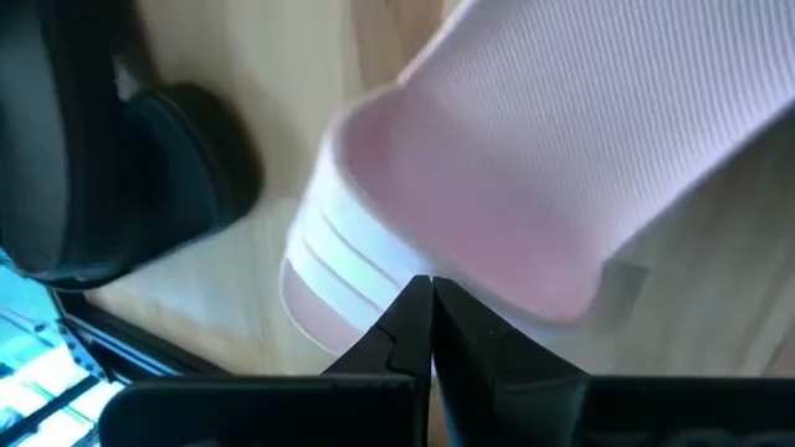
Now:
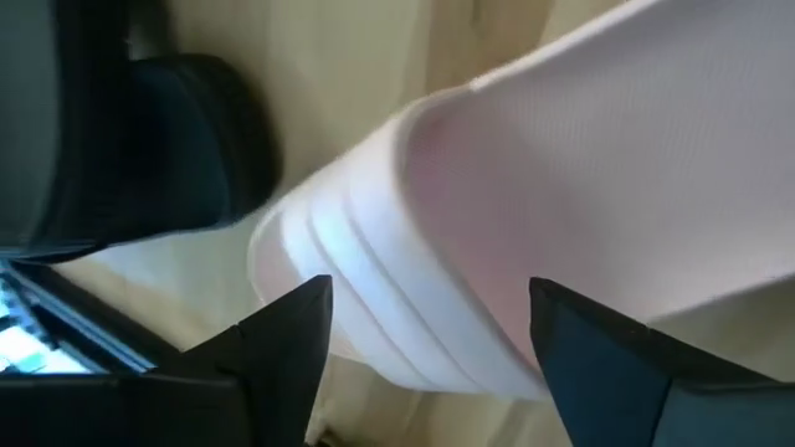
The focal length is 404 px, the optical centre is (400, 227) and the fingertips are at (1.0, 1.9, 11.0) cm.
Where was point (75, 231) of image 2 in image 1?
[92, 255]
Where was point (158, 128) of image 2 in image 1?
[153, 154]
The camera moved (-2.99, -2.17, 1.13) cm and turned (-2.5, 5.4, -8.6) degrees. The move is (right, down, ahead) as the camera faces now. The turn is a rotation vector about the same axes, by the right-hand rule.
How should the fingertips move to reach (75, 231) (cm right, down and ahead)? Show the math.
Same point in image 1: (92, 255)
Lens distortion: small
With the camera's turn undone = (92, 255) rotated by (2.5, -5.4, 8.6) degrees = (27, 186)
Disparity in x = 27 − 75 = -48 px
Pixels from centre = 27 − 400 = -373 px
Depth = (focal length × move right − pixels from centre × move ahead) / disparity = (404 × (-2.99) − (-373) × 1.13) / (-48) = (-1207.96 − (-421.49)) / (-48) = -786.47 / (-48) = 16.4 cm
Right of the camera ≈ -13.4 cm
Down from the camera ≈ 0.2 cm
From the fingertips = (right, down, depth) − fingertips = (-13.4, 0.2, 16.4) − (1.0, 1.9, 11.0) = (-14.4, -1.7, 5.4) cm
Between the fingers? no
